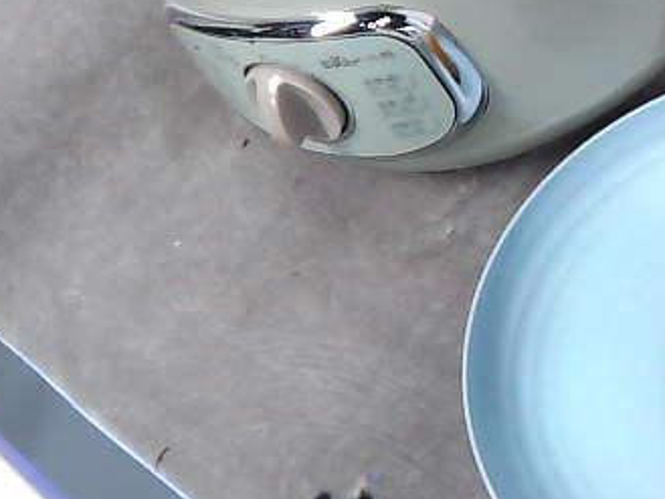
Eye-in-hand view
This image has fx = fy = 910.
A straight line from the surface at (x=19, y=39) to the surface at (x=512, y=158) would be 34.9 centimetres long.
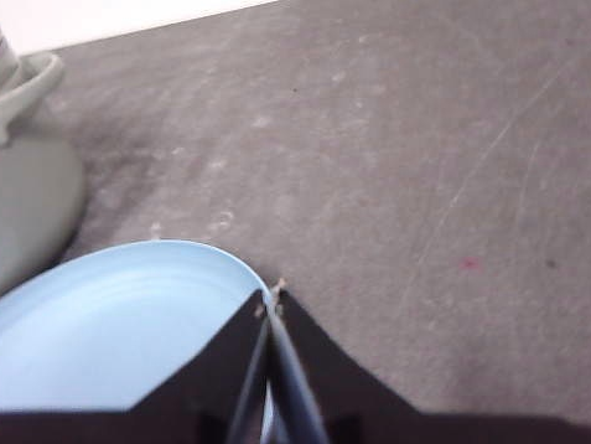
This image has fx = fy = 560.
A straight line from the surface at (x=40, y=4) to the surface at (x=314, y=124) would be 56.7 centimetres long.
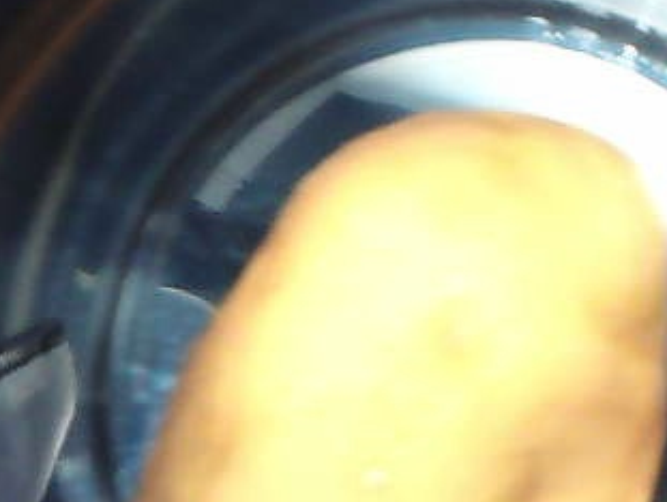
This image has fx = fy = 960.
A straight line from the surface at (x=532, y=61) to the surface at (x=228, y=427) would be 10.5 centimetres long.
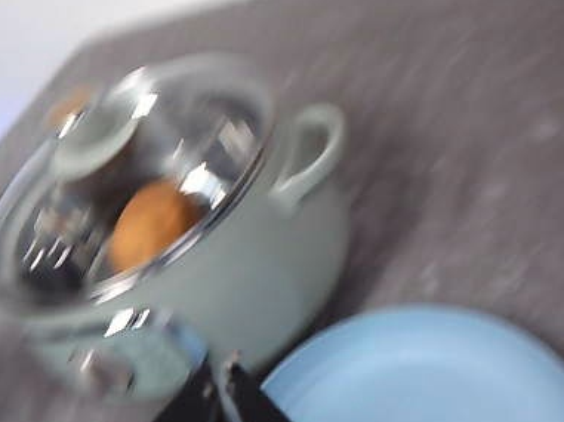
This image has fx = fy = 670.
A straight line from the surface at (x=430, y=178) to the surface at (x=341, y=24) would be 28.0 centimetres long.
